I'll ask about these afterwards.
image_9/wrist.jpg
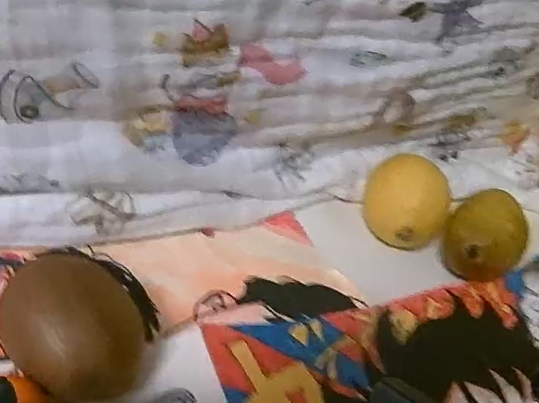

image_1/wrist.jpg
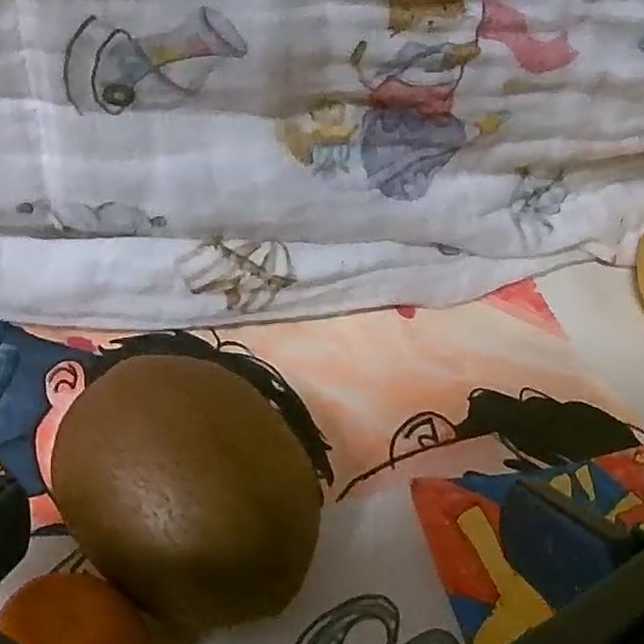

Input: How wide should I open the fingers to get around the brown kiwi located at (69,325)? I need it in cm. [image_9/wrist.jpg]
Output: around 6.5 centimetres
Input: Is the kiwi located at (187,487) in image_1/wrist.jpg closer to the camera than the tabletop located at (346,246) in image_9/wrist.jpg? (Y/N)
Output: Y
